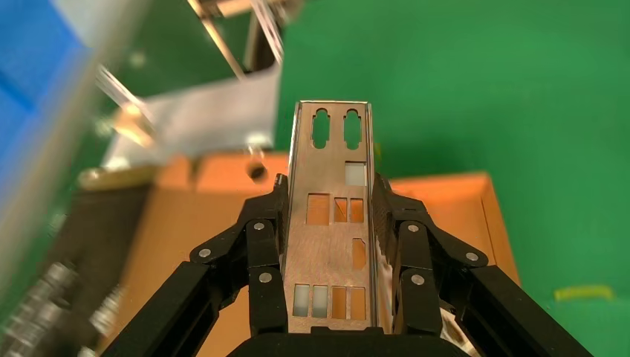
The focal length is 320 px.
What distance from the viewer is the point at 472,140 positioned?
421 mm

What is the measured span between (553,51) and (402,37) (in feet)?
0.708

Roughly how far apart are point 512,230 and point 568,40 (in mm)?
297

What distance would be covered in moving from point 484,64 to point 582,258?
0.287m

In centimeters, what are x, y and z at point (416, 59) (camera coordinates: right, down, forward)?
(15.8, -19.3, 50.5)

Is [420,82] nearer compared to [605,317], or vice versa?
[605,317]

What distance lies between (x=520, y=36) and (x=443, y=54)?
109 millimetres

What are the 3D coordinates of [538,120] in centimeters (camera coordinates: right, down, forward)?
(28.4, -8.0, 40.9)

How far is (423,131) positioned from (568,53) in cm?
22.4

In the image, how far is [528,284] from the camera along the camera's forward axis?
33.1 centimetres

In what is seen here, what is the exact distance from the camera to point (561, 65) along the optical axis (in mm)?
433

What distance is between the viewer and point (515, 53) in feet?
1.513

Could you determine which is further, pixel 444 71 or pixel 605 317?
pixel 444 71

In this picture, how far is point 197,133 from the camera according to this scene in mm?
767

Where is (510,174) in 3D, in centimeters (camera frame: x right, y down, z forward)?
(23.5, -1.0, 38.8)

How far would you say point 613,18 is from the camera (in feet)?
1.456

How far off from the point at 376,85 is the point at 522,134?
21.4cm

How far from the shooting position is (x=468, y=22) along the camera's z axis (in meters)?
0.510

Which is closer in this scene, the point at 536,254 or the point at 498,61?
the point at 536,254

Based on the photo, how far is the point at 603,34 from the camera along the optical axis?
437mm

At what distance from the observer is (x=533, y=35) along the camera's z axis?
46.5cm
